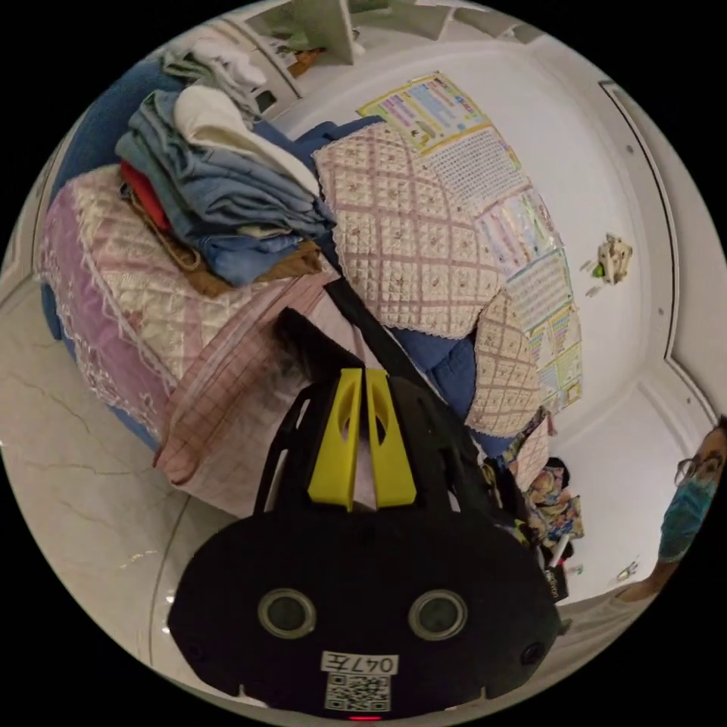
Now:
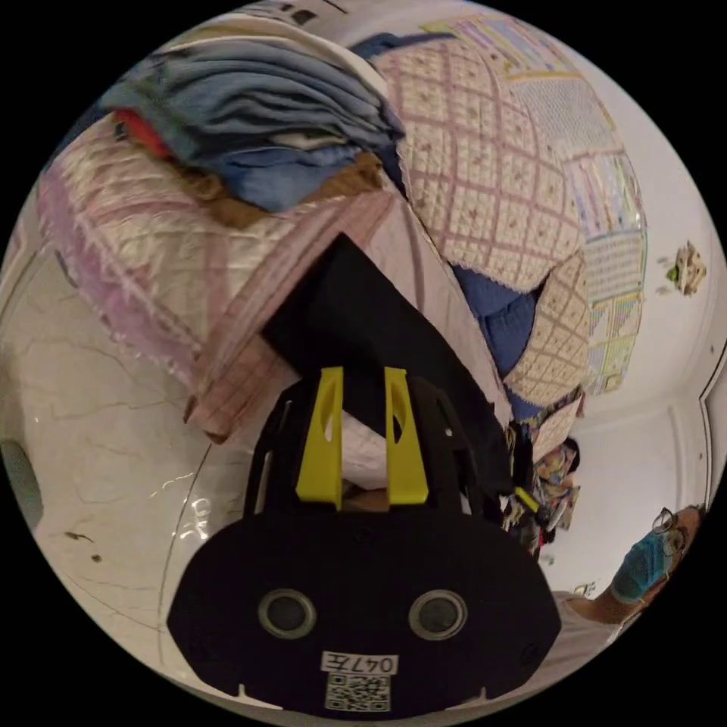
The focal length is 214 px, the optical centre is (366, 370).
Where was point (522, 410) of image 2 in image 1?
[492, 445]
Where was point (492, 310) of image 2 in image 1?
[435, 361]
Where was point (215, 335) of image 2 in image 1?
[189, 374]
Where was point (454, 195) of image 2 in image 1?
[382, 268]
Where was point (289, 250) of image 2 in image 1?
[248, 315]
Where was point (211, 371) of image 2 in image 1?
[186, 400]
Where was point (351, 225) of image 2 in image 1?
[295, 299]
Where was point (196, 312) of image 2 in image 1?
[175, 355]
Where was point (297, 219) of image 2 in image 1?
[254, 294]
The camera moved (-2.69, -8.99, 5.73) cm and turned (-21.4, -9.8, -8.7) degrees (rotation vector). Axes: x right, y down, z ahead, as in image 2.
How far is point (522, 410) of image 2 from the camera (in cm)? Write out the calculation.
In image 1: (492, 445)
Lens distortion: too large to triangulate
Depth by eye ≈ 160.9 cm
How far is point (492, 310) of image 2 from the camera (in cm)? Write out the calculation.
In image 1: (435, 361)
Lens distortion: too large to triangulate
Depth by eye ≈ 108.8 cm
